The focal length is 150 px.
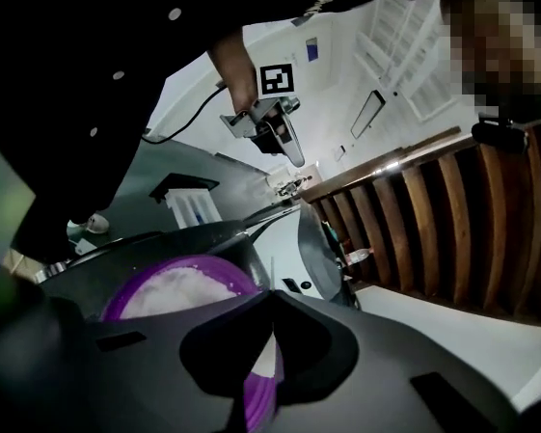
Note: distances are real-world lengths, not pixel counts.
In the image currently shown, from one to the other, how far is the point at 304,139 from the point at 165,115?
2904mm

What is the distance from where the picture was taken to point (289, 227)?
69.7cm

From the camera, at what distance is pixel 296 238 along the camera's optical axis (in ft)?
2.047

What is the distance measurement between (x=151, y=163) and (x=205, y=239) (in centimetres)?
137.5

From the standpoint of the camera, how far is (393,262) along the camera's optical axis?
46.29 inches

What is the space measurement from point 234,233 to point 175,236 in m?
0.202

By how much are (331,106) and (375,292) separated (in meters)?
2.976

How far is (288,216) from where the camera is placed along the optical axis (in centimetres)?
79.1

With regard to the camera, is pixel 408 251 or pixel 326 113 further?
pixel 326 113

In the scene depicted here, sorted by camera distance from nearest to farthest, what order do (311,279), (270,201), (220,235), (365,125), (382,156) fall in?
(220,235), (311,279), (382,156), (365,125), (270,201)

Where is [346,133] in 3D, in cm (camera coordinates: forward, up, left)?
(314.1, 210.6, -189.9)

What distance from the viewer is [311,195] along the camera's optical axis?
1678mm

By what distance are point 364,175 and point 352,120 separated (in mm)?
2035

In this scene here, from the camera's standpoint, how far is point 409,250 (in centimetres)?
100.2

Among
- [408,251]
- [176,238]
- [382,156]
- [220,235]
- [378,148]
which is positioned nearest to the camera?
[176,238]

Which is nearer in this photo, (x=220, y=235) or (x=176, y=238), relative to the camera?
(x=176, y=238)

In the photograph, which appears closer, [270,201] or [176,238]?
[176,238]

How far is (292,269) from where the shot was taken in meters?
0.621

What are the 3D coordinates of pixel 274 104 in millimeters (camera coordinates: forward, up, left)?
(206, 183, -5)

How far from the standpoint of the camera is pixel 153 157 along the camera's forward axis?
3.814ft

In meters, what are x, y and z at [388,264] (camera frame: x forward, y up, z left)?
(1.281, -0.522, -1.287)

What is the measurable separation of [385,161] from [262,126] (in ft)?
5.668

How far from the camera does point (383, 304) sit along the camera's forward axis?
3.664 feet
